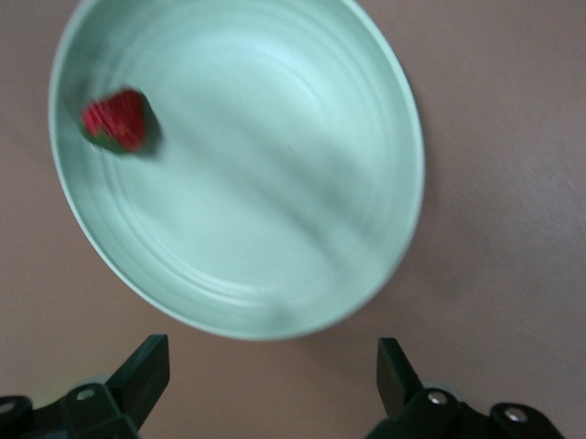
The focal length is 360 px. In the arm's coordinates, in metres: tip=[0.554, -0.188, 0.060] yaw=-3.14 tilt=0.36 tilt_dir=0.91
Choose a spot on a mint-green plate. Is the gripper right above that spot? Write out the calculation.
Mint-green plate: pixel (275, 182)
Going straight down, the gripper lands at: (296, 299)
Offset right in the picture: about -0.014 m
Offset up in the picture: about 0.068 m
Picture right, in the arm's axes = (cos(yaw), sin(yaw)) = (cos(-3.14), sin(-3.14)) = (-1.000, -0.002)
Picture up, in the arm's axes = (-sin(yaw), cos(yaw)) = (0.002, -1.000)
Move = offset right * picture right + offset up * picture up = -0.014 * (-1.000, -0.002) + 0.068 * (0.002, -1.000) = (0.014, -0.068) m
New position = tip + move = (0.554, -0.188) + (0.014, -0.068) = (0.568, -0.256) m
Distance to move = sqrt(0.014^2 + (-0.068)^2) = 0.069 m
Lined up (within 0.02 m)? 0.069 >= 0.02, so no
